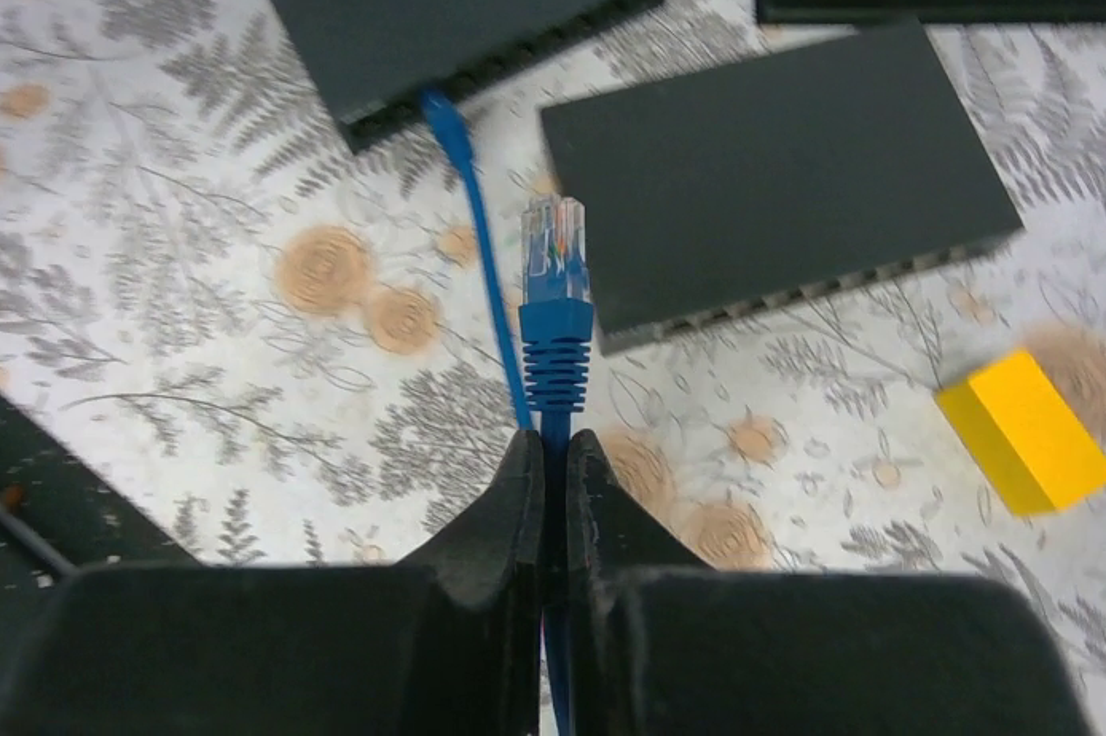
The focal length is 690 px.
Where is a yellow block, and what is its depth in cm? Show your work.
Location: (1035, 450)
Endpoints: (980, 370), (1071, 503)
Apparent size = √((1071 - 980)² + (503 - 370)²) = 161 px
Physical size ≈ 4.9 cm
Depth = focal length · physical size / apparent size = 690 · 4.9 / 161 = 21.0 cm
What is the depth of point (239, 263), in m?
0.284
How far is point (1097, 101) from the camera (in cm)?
28.8
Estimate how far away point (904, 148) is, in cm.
25.7
